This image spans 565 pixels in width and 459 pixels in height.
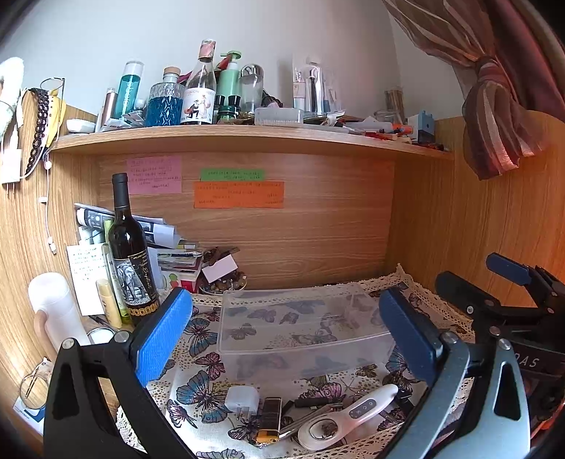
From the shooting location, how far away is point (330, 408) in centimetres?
20.7

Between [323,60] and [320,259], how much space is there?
21.18 inches

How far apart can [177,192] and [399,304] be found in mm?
491

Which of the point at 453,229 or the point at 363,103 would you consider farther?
the point at 363,103

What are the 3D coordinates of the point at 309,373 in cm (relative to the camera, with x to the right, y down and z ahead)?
(3.8, 20.4, 26.9)

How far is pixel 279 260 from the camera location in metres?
0.555

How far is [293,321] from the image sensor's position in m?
0.413

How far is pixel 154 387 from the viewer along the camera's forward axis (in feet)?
0.695

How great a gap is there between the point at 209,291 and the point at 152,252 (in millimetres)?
143

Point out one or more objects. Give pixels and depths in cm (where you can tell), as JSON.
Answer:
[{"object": "white plug adapter", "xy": [243, 397], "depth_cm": 20.9}, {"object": "yellow lighter", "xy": [268, 420]}, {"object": "dark wine bottle", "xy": [130, 259], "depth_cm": 29.4}, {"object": "crowded wooden shelf", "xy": [249, 137], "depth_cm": 28.5}, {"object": "clear plastic box", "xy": [304, 329]}, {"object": "butterfly cloth", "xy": [198, 395], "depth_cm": 22.4}]

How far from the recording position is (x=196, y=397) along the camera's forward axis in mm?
221

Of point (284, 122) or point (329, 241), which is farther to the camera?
point (329, 241)

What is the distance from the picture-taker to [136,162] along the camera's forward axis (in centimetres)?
42.1

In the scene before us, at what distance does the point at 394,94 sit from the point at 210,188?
0.513m

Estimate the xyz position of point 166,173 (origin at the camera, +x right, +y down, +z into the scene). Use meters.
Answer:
(-0.262, -0.125, 0.447)

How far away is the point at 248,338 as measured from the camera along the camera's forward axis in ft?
1.173

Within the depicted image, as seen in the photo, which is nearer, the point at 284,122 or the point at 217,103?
the point at 284,122

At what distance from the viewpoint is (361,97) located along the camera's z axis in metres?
0.511
